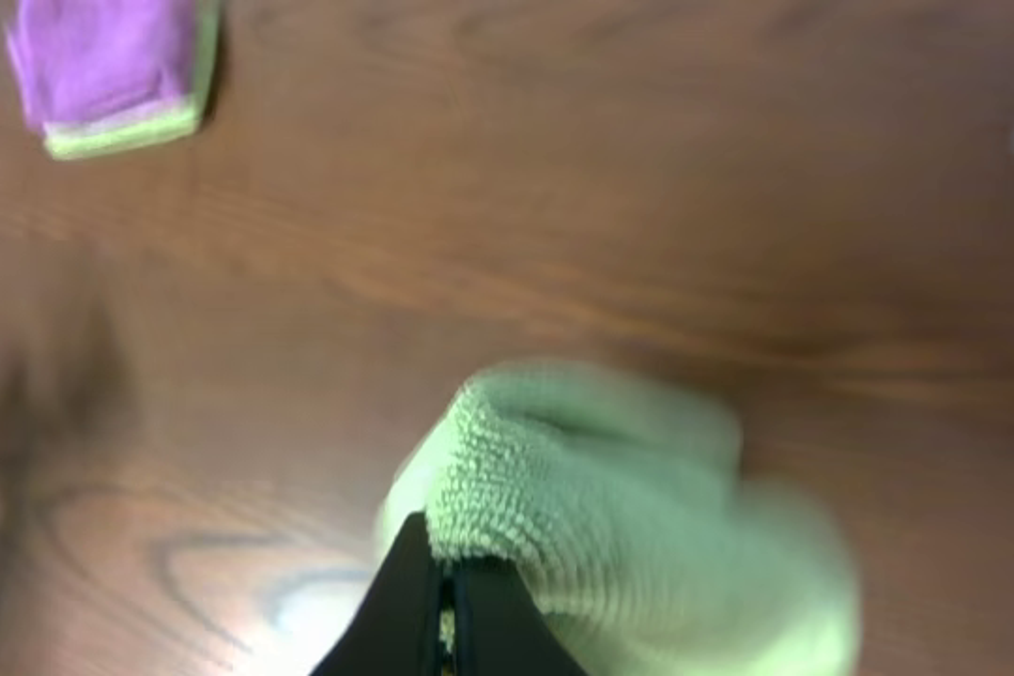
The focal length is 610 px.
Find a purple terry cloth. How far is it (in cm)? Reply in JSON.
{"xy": [102, 53], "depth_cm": 51.1}
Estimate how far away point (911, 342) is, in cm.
36.3
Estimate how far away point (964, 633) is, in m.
0.318
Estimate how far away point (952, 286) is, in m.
0.366
